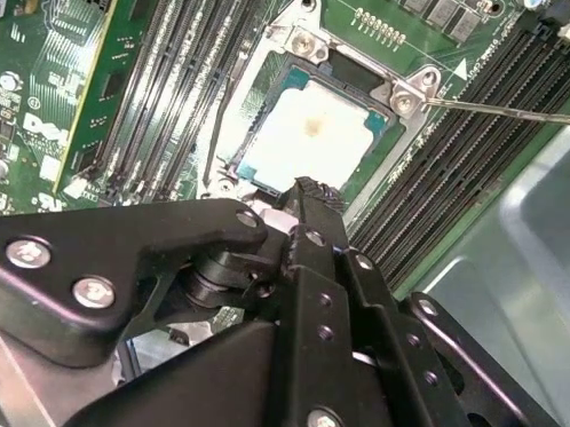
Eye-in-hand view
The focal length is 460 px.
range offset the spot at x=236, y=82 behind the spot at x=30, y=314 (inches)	4.8
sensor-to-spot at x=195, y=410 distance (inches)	2.4
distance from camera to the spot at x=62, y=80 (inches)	7.3
